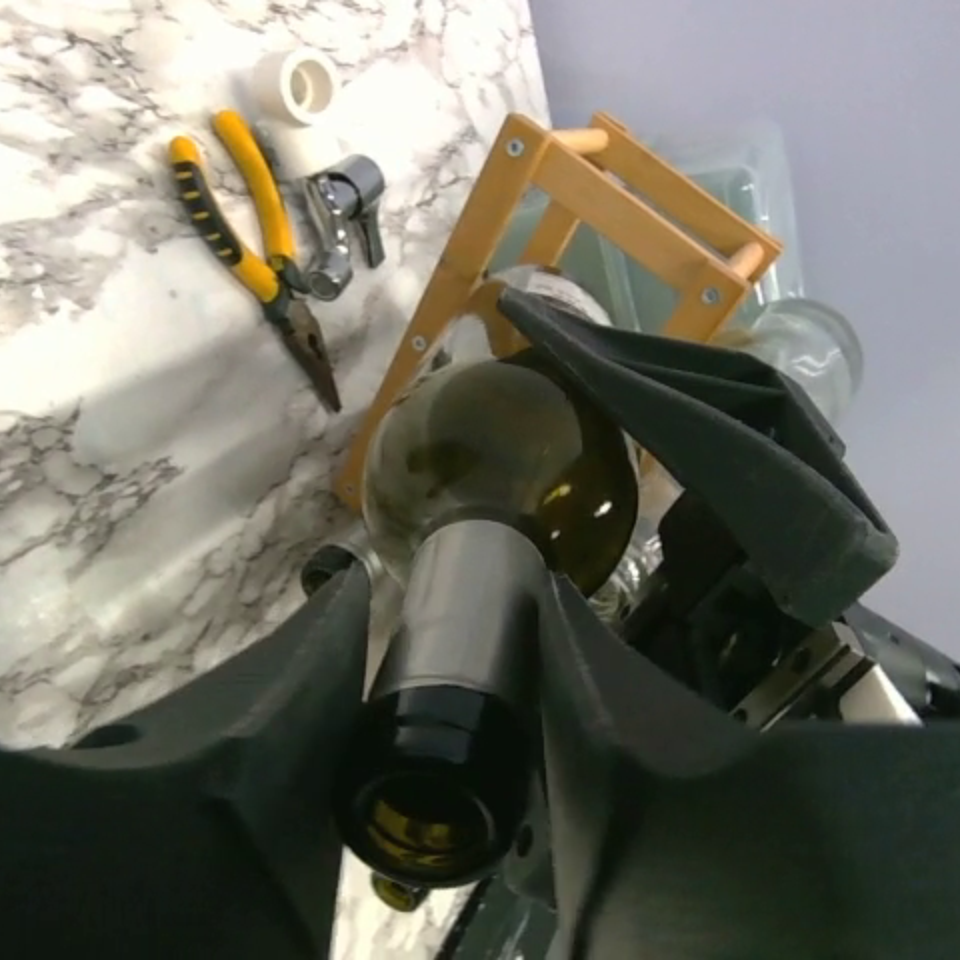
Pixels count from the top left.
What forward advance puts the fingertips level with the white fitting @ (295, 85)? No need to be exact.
13 inches
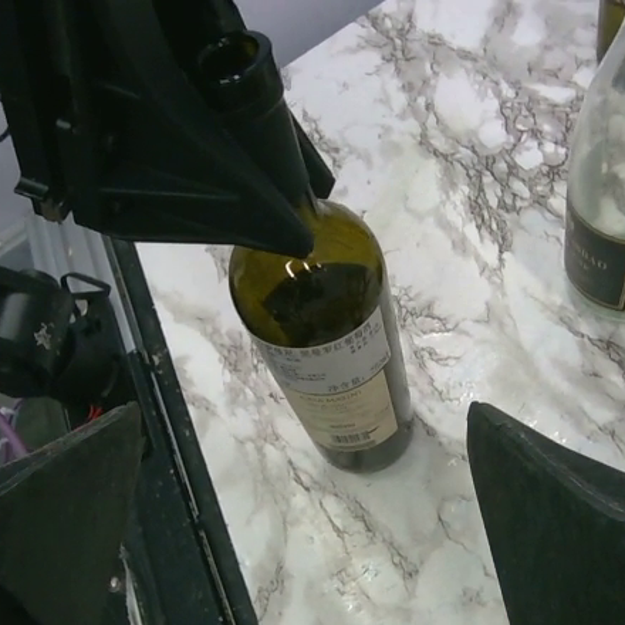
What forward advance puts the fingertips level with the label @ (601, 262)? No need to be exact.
6 inches
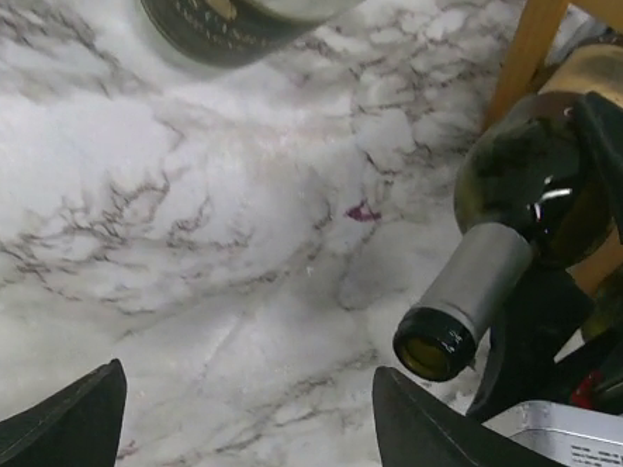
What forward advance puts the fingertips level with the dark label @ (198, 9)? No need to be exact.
6 inches
